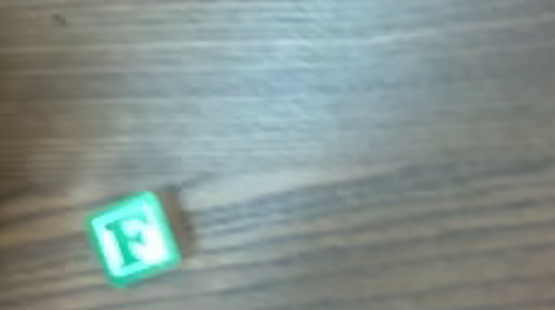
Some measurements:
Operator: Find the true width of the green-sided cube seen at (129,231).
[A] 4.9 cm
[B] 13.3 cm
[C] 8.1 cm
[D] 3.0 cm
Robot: [D] 3.0 cm
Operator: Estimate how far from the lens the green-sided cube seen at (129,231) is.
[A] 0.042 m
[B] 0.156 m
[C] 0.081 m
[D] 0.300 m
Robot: [D] 0.300 m
